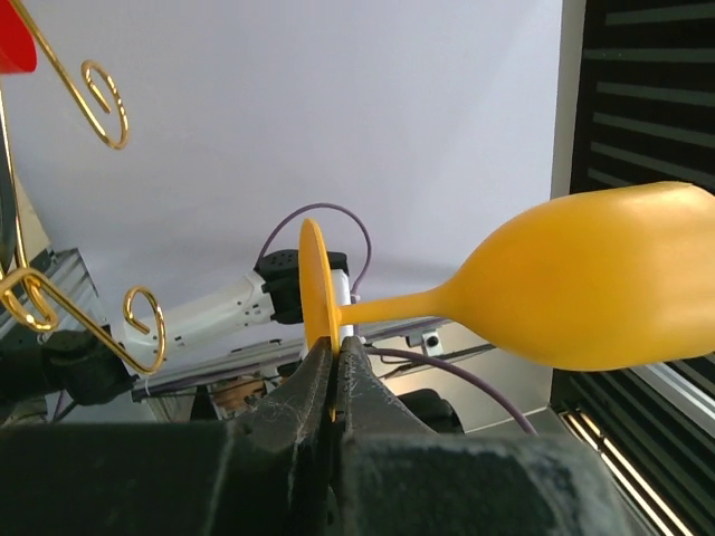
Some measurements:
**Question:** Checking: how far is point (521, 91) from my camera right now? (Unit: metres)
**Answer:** The camera is 0.785 m from point (521, 91).

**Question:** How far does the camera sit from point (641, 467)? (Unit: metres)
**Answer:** I'd say 2.580 m.

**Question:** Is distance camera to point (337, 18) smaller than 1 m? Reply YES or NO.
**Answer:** YES.

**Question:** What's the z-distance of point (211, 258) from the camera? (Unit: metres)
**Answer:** Estimated at 0.820 m.

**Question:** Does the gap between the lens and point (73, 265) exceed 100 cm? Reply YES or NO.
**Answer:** NO.

